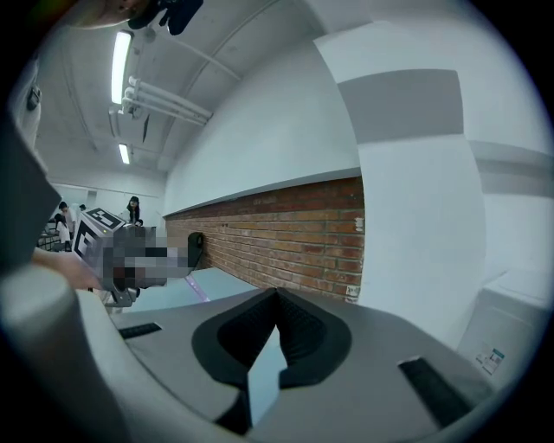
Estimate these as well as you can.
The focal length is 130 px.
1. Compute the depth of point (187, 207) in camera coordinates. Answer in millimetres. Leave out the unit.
1567
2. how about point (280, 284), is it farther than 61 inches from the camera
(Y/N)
N
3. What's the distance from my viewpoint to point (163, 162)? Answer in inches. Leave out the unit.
122.0
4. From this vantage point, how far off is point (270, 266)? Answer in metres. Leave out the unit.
0.789
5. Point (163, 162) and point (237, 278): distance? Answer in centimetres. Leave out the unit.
447.3
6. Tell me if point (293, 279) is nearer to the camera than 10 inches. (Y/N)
N
